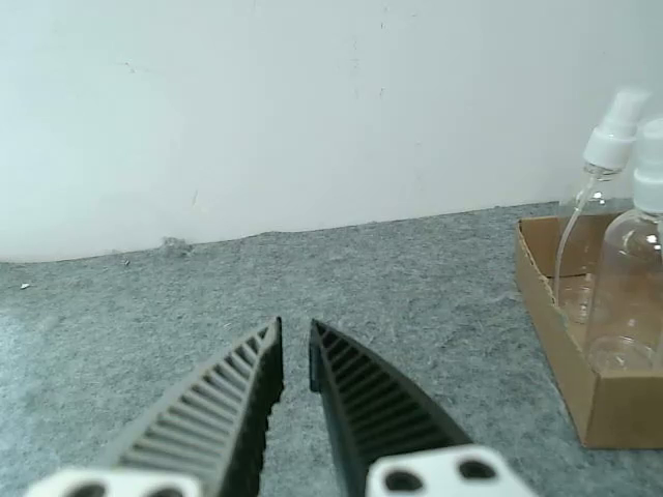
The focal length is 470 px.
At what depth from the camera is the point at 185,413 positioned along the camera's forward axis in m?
0.089

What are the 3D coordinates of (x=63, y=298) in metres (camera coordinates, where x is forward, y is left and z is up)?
(0.447, 0.253, -0.046)

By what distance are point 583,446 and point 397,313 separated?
14.9 centimetres

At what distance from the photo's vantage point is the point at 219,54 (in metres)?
0.416

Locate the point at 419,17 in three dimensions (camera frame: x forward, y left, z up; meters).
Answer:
(0.396, -0.075, 0.197)

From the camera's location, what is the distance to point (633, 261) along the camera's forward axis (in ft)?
0.773

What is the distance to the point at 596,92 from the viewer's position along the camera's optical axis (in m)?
0.422

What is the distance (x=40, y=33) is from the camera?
1.345 feet

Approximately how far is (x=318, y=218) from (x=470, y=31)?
22.2cm

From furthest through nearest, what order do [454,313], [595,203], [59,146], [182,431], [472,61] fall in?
[59,146] → [472,61] → [454,313] → [595,203] → [182,431]

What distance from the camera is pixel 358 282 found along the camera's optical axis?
1.306ft

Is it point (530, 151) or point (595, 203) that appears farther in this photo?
point (530, 151)

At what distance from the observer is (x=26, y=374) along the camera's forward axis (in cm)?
35.7

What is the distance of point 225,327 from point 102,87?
0.255m

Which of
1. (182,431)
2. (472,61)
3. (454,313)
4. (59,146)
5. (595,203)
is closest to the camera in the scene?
(182,431)

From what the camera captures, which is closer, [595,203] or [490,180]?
[595,203]

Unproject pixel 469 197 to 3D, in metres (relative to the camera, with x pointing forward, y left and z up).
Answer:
(0.475, -0.142, 0.054)

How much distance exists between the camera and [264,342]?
11.5cm

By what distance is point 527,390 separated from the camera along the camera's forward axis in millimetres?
275

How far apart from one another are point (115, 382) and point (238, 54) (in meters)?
0.289

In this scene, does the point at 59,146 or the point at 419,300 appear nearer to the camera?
the point at 419,300

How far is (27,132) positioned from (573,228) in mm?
486

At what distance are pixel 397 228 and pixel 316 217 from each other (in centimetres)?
8.5
